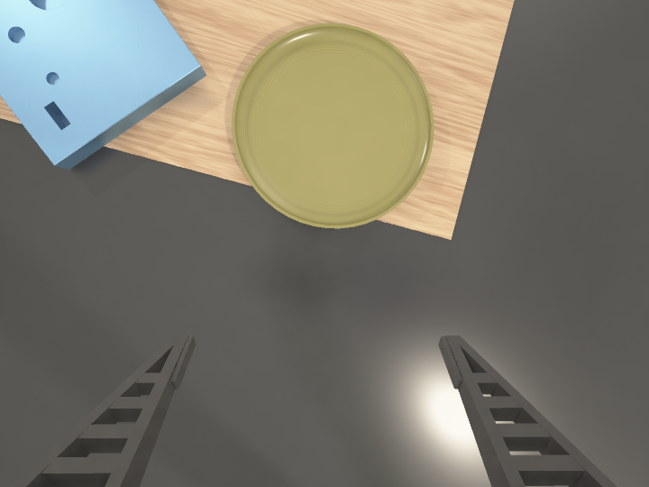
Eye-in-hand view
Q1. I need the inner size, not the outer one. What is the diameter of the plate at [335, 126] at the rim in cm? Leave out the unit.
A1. 15

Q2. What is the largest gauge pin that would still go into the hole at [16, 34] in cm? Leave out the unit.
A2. 1

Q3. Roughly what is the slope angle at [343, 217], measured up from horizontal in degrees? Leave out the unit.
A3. 25

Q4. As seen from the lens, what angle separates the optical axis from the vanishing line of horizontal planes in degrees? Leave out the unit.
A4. 86

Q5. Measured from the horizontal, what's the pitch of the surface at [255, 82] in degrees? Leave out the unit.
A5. 24

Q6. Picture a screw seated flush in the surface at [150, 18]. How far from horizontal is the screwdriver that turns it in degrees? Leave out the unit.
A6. 90

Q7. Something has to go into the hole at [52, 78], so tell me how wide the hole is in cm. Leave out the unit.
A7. 1

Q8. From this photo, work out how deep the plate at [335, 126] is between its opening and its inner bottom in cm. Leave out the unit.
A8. 1

